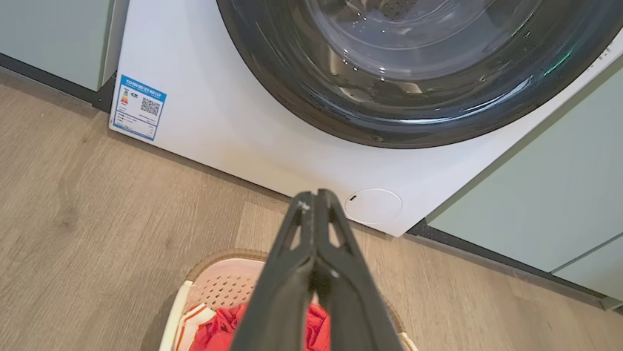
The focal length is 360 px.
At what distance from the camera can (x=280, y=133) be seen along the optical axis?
0.602 metres

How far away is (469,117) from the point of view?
51.4 cm

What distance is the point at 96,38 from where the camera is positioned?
1.688 feet

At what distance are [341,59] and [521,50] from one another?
239 mm

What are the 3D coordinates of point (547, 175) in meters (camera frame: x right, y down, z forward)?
(0.449, 0.001, 0.667)

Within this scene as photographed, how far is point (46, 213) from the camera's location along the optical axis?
0.532 m

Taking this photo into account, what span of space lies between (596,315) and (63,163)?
4.745 ft

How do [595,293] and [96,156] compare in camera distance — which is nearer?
[96,156]

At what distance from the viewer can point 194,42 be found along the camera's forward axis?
1.619ft

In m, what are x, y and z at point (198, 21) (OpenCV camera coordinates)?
(-0.149, -0.202, 0.470)

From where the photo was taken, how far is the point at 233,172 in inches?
27.12

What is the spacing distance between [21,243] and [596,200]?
39.96 inches

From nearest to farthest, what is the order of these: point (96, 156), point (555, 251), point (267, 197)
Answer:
point (96, 156) < point (267, 197) < point (555, 251)

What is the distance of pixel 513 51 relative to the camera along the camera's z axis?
0.457 meters

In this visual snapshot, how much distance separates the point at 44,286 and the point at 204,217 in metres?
0.240

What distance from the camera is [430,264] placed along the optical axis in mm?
850

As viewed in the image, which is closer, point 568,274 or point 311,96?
point 311,96

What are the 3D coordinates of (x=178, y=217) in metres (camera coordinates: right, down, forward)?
(-0.223, 0.070, 0.621)

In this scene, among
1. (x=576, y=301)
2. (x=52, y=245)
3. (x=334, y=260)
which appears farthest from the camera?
(x=576, y=301)

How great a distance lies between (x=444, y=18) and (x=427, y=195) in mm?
345

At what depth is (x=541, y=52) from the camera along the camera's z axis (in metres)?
0.446

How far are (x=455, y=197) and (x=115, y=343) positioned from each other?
2.029 ft

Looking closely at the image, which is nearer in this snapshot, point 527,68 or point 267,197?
point 527,68
